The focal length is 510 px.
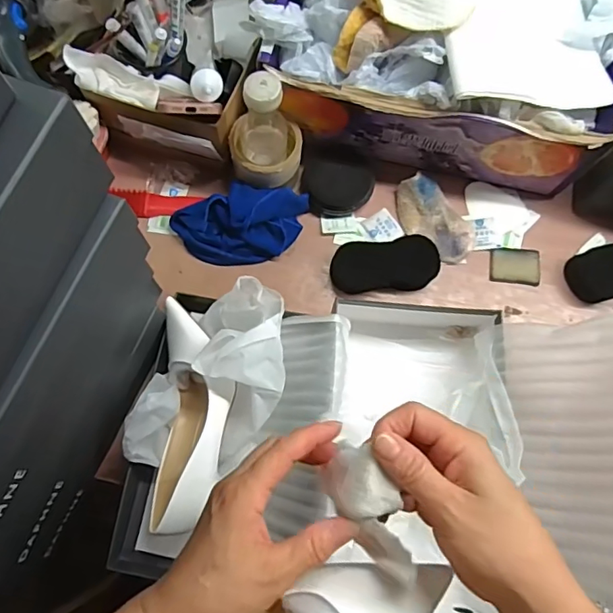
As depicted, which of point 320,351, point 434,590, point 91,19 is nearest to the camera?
point 434,590

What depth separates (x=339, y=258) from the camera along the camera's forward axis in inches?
25.42

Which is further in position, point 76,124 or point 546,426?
point 546,426

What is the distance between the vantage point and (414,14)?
0.523 metres

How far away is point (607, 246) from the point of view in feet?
2.156

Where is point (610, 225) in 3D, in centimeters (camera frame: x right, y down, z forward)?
(37.6, -10.4, 66.4)

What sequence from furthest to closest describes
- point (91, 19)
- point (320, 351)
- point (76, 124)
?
point (91, 19)
point (320, 351)
point (76, 124)

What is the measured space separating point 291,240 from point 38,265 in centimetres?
36.8

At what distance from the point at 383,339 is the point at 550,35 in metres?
0.387

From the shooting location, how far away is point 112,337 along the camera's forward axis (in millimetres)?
452

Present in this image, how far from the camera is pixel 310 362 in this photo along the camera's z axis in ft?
1.812

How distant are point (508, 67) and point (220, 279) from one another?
0.404 metres

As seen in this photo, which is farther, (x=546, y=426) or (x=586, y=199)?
(x=586, y=199)

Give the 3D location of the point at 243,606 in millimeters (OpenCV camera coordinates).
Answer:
(-36, 167, 296)

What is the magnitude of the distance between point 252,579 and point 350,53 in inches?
20.23

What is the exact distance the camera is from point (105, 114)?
2.062 feet

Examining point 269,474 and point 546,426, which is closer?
point 269,474

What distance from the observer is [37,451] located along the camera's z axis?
39.5 centimetres

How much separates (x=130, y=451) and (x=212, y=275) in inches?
9.16

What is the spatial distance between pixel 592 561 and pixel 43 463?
44.5 cm

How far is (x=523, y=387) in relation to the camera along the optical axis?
0.524 metres

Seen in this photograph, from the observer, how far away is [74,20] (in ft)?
2.000

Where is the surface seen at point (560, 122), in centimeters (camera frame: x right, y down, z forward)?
(26.6, -19.5, 54.9)
